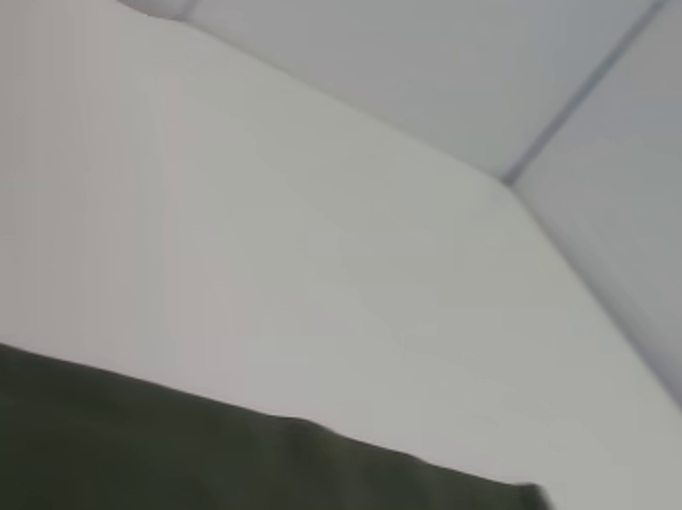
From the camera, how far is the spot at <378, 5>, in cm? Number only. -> 98.0
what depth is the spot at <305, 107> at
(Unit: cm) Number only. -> 95.5
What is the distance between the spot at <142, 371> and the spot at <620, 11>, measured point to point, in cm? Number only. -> 69.6
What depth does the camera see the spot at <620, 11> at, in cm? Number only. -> 108.1
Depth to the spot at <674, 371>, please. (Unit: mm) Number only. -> 1012
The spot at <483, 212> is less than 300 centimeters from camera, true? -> Yes.
